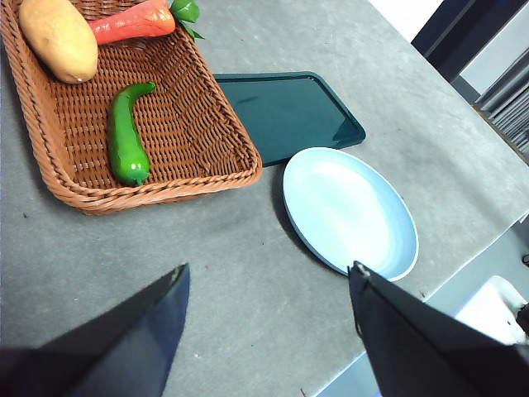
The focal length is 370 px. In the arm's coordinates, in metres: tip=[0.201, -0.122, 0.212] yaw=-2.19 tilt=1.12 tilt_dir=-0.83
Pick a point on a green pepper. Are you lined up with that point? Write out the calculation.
Green pepper: at (126, 138)
Going straight down, the gripper lands: below the picture
Error right in the picture ≈ -0.078 m
Error up in the picture ≈ 0.205 m
Picture right, in the arm's axes = (cos(yaw), sin(yaw)) = (cos(-2.19), sin(-2.19)) = (-0.580, -0.814)
Picture up, in the arm's axes = (-sin(yaw), cos(yaw)) = (0.814, -0.580)
Move = error right × picture right + error up × picture up = -0.078 × (-0.580, -0.814) + 0.205 × (0.814, -0.580) = (0.212, -0.055) m
Target = tip + move = (0.201, -0.122) + (0.212, -0.055) = (0.413, -0.177) m
Distance to move = √(0.212² + (-0.055)²) = 0.219 m
Lined up (within 0.02 m)? 0.219 ≥ 0.02, so no
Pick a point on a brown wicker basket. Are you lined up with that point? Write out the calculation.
Brown wicker basket: at (211, 124)
Going straight down, the gripper lands: below the picture
Error right in the picture ≈ -0.003 m
Error up in the picture ≈ 0.267 m
Picture right, in the arm's axes = (cos(yaw), sin(yaw)) = (cos(-2.19), sin(-2.19)) = (-0.580, -0.814)
Picture up, in the arm's axes = (-sin(yaw), cos(yaw)) = (0.814, -0.580)
Move = error right × picture right + error up × picture up = -0.003 × (-0.580, -0.814) + 0.267 × (0.814, -0.580) = (0.219, -0.152) m
Target = tip + move = (0.201, -0.122) + (0.219, -0.152) = (0.420, -0.274) m
Distance to move = √(0.219² + (-0.152)²) = 0.267 m
Lined up (within 0.02 m)? 0.267 ≥ 0.02, so no
